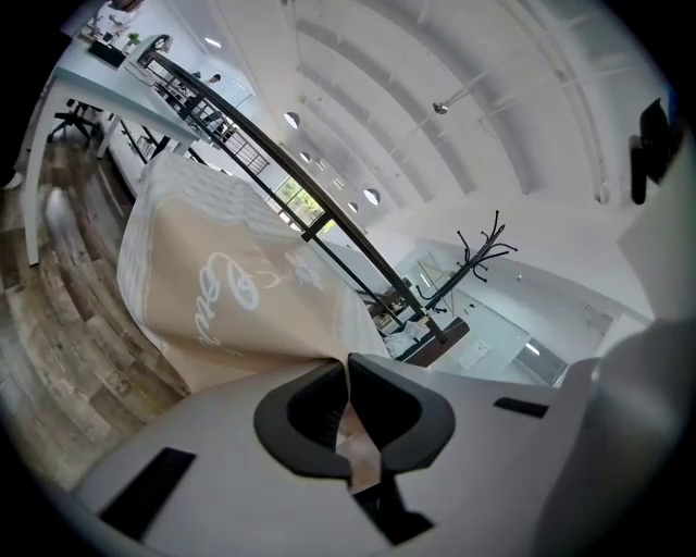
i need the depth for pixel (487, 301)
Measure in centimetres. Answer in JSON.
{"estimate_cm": 315.6}

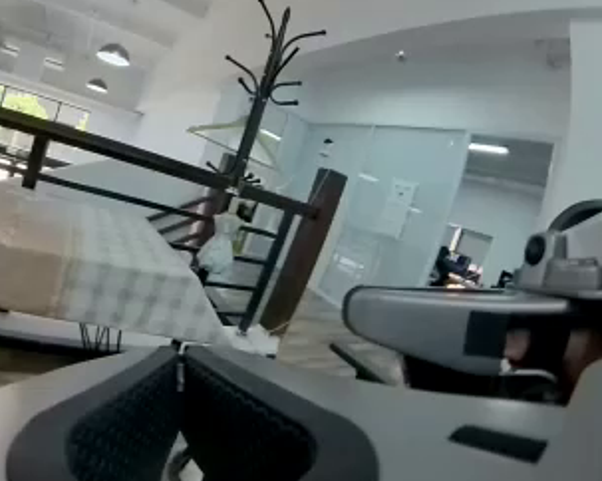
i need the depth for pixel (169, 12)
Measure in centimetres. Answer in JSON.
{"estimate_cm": 374.8}

